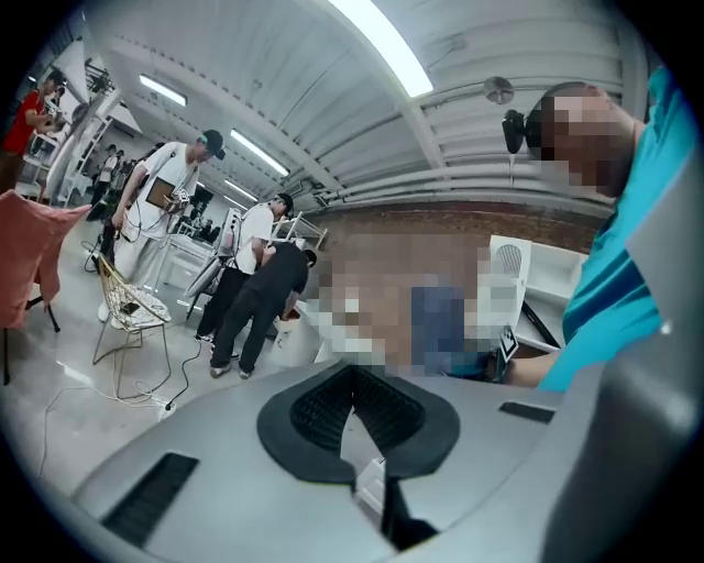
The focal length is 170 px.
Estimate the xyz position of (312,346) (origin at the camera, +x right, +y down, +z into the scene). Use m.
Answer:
(-0.433, 0.761, 1.783)

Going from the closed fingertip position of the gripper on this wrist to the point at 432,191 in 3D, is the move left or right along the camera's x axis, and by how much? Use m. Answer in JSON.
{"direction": "right", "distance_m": 0.940}

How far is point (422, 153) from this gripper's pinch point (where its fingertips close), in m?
2.308

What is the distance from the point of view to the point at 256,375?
4.459 feet

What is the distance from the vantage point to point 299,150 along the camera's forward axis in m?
2.264

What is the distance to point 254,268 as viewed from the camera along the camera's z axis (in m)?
1.321

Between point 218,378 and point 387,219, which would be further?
point 387,219

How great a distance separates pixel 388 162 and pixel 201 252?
107.51 inches

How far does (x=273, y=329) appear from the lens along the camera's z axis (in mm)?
2230

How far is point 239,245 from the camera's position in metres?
1.257

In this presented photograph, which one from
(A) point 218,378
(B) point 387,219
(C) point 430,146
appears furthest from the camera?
(B) point 387,219

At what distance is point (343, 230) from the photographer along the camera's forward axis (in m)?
2.766

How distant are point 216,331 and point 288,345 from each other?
78.2 centimetres

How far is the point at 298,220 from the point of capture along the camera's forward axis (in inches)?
104.64

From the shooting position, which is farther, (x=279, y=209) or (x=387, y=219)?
(x=387, y=219)

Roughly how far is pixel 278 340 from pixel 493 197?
284.7 centimetres

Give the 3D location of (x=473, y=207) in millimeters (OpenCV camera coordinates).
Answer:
(1314, -783, 1469)

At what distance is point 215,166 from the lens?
11.729ft

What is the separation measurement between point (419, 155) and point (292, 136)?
6.414 feet

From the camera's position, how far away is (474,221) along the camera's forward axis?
4.644 ft

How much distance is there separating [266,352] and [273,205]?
1694 mm

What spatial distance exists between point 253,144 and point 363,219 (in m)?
2.177

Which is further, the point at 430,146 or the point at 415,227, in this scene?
the point at 415,227

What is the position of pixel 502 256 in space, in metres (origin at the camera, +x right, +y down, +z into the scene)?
(1.046, -0.161, 0.916)

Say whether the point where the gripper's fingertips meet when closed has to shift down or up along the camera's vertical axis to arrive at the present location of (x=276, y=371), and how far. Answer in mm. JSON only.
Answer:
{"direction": "down", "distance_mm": 937}

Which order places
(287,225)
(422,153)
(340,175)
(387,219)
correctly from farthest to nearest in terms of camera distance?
(287,225) → (340,175) → (387,219) → (422,153)

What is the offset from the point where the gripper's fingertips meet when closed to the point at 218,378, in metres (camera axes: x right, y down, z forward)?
(-1.103, 0.765, 0.924)
